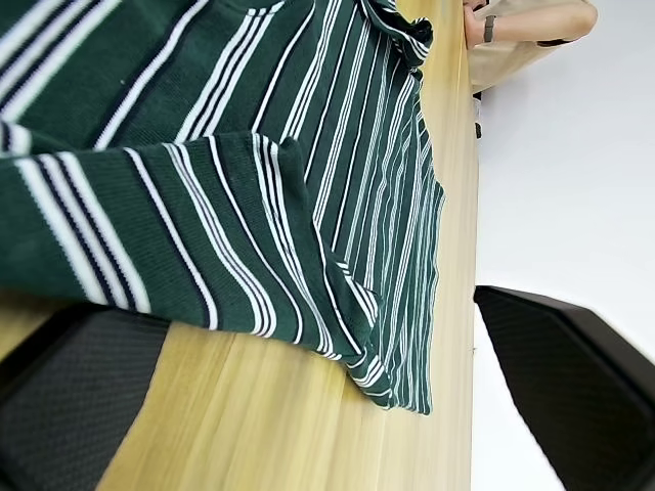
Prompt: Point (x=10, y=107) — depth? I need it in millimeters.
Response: The range from the camera to point (x=10, y=107) is 65 mm.

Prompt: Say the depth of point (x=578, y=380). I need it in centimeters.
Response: In this image, the depth of point (x=578, y=380) is roughly 6 cm.

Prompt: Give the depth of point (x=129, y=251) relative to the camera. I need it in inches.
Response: From where the picture was taken, point (x=129, y=251) is about 3 in away.

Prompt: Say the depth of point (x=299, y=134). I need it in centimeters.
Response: The camera sees point (x=299, y=134) at a depth of 15 cm.

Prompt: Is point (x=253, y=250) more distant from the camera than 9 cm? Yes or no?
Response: yes

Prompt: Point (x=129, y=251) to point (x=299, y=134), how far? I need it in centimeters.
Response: The distance from point (x=129, y=251) to point (x=299, y=134) is 10 cm.

